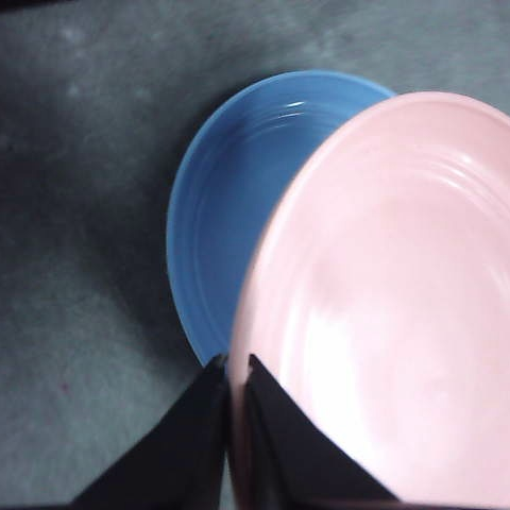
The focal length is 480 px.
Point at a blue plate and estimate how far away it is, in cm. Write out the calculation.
Location: (244, 154)
Edges: (174, 300), (323, 71)
Size in the image = sqrt((323 - 174)**2 + (300 - 71)**2) = 273 px
Actual size ~ 14.3 cm
Depth = focal length * actual size / size in the image = 480 * 14.3 / 273 = 25.1 cm
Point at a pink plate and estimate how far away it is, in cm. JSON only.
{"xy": [403, 305], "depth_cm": 15.6}
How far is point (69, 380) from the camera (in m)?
0.22
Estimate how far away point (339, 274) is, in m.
0.14
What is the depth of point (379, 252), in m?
0.15
